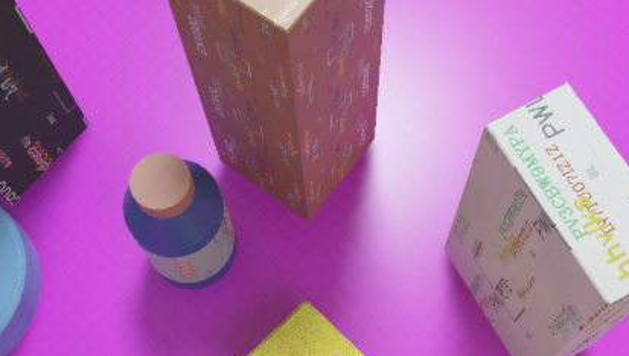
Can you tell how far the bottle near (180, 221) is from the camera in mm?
449
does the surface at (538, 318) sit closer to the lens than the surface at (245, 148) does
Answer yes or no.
yes
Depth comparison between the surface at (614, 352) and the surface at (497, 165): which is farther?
surface at (614, 352)
